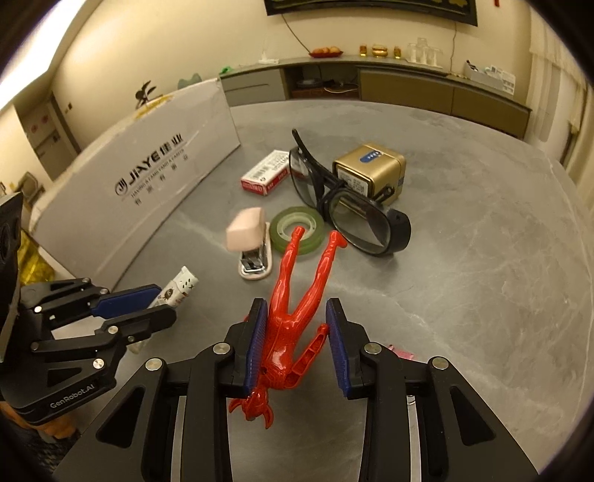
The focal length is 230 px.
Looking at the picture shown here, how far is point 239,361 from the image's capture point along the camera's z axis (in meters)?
0.073

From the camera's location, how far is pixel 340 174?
18.8 centimetres

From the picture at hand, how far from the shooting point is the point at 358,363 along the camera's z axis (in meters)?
0.071

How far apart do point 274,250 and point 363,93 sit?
1.360 m

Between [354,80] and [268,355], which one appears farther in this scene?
[354,80]

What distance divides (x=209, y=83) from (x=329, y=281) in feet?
0.953

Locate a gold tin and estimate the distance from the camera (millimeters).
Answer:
(371, 171), 168 millimeters

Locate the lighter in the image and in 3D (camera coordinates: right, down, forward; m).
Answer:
(182, 286), at (-0.079, 0.029, 0.148)

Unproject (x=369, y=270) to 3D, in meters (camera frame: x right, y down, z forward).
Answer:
(0.058, 0.019, 0.168)

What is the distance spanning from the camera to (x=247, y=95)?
1.365 meters

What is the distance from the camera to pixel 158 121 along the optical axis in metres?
0.196

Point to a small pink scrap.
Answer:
[401, 354]

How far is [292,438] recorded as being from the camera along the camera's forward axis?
0.103 metres

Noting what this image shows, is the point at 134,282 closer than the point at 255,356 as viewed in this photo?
No

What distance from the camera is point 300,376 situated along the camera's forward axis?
0.101 metres

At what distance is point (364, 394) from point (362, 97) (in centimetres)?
147.6

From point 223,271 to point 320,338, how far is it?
0.110 metres

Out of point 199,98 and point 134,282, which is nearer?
point 134,282

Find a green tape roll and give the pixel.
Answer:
(279, 238)

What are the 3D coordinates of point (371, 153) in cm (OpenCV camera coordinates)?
(6.8, -8.1, 18.3)

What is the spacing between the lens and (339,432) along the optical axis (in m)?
0.102
